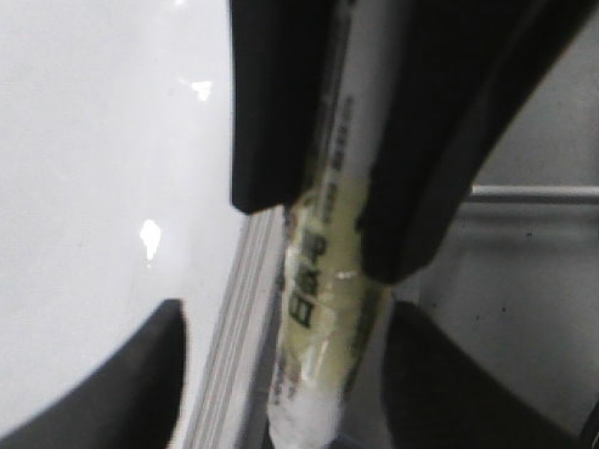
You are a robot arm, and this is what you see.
[INFO] 3D distance between point (355, 240) and the metal bar located at (540, 195): 106.6 centimetres.
[INFO] depth of the marker located at (316, 320): 10.2 centimetres.
[INFO] lens-to-metal bar located at (540, 195) distance: 107.3 centimetres.
[INFO] direct distance point (508, 296)–the marker located at (316, 320): 99.0 centimetres.
[INFO] point (250, 419) camera depth: 21.1 centimetres.
[INFO] depth of point (508, 296): 102.5 centimetres.
[INFO] farther item, point (597, 159) vs point (406, 80): Point (597, 159).
